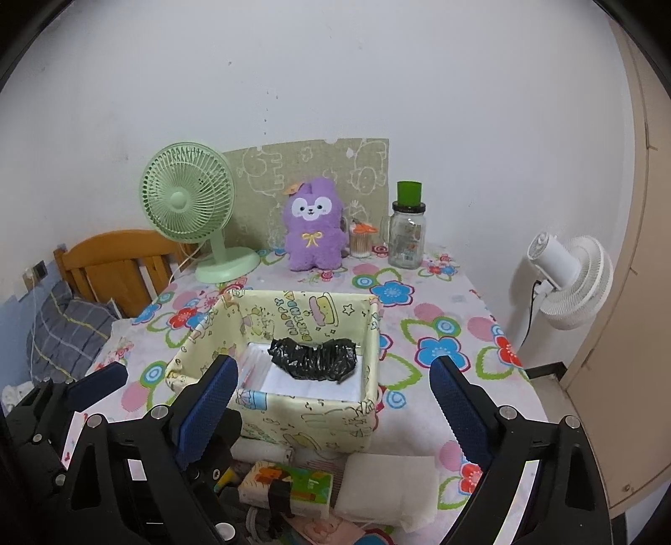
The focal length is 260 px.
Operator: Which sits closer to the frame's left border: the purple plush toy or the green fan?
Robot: the green fan
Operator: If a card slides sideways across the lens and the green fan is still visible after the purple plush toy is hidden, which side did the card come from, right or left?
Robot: right
